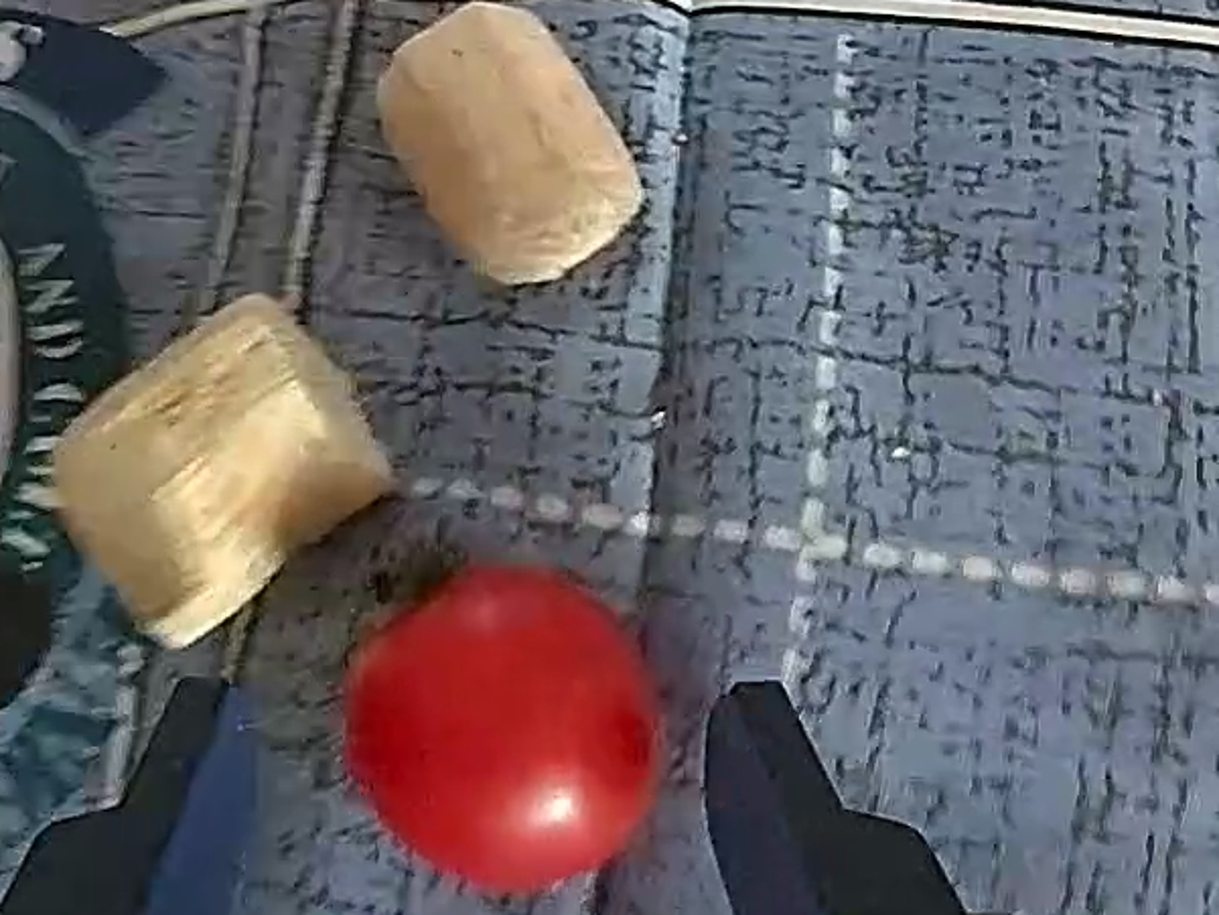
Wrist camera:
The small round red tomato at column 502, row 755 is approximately 1.2 inches in width.
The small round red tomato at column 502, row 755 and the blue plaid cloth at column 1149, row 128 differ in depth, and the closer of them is the small round red tomato.
